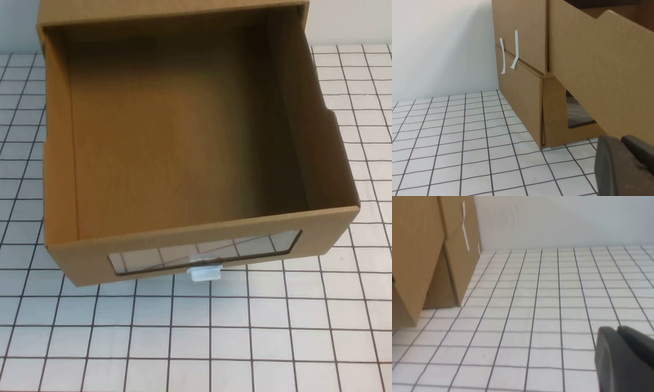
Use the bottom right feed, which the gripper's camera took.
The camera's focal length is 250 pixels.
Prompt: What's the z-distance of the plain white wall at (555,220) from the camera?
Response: ~720 millimeters

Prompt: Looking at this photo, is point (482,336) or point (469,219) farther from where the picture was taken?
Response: point (469,219)

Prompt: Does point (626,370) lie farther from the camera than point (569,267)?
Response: no

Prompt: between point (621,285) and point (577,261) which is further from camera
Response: point (577,261)

